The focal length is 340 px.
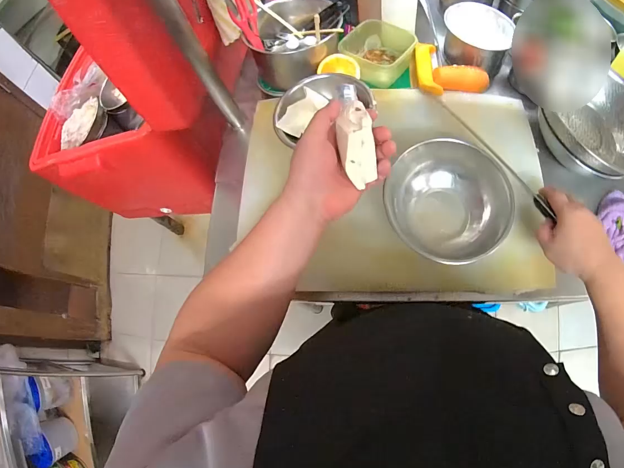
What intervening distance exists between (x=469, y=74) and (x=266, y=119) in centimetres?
36.6

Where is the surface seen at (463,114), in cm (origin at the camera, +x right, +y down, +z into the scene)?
(23.5, -19.5, 48.2)

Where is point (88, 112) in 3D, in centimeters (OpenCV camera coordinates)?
(-55.4, -29.6, 66.8)

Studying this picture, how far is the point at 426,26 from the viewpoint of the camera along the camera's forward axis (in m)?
0.615

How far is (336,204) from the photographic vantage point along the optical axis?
1.204ft

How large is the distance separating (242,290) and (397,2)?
548 mm

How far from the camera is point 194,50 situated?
0.425m

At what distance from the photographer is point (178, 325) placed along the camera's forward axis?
0.322 metres

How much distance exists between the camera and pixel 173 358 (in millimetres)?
299

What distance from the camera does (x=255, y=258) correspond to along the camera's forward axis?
1.078 ft

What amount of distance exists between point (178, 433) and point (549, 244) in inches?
17.17

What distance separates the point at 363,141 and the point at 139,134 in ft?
1.543

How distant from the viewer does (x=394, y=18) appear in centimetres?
53.3

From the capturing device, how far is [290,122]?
0.485m

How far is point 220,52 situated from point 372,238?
1.605ft

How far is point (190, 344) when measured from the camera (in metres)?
0.311

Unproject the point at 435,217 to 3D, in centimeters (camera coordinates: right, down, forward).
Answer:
(17.1, -2.4, 45.3)
